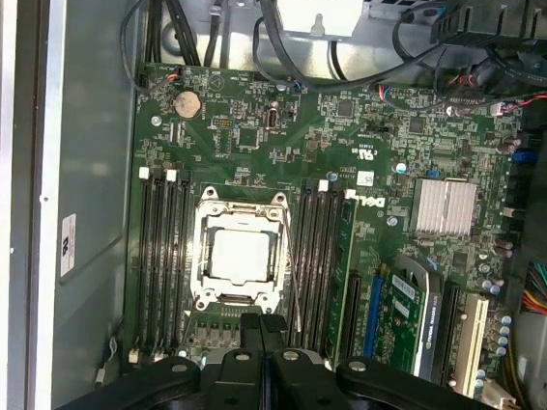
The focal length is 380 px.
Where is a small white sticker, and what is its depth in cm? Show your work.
Location: (69, 237)
Endpoints: (67, 272), (68, 215)
Size in the image = sqrt((68 - 67)**2 + (272 - 215)**2) = 57 px
Physical size ~ 3.1 cm
Depth = focal length * physical size / size in the image = 380 * 3.1 / 57 = 20.7 cm
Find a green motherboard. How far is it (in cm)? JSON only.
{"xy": [249, 131], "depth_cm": 30.5}
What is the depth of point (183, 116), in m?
0.296
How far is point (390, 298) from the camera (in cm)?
28.9
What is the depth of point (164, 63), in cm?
31.5
